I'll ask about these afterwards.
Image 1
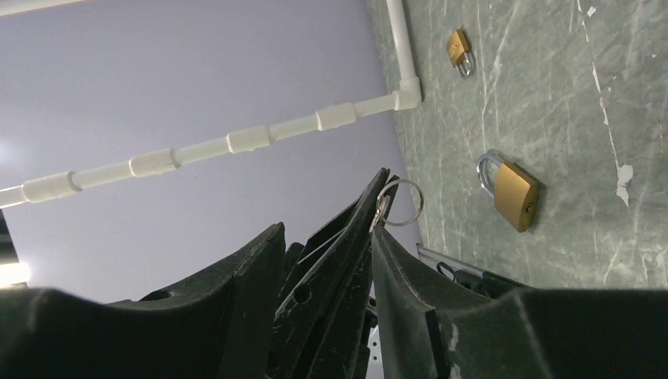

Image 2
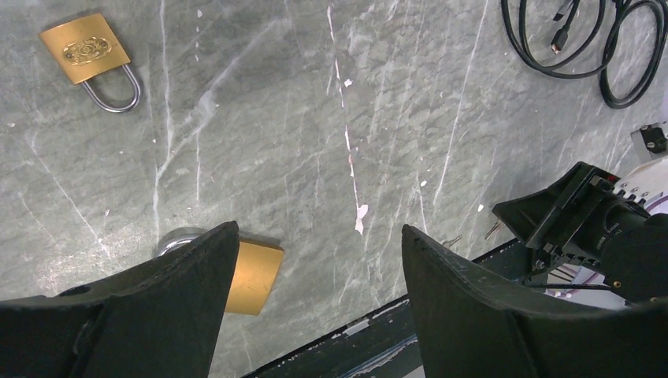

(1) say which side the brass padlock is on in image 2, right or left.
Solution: left
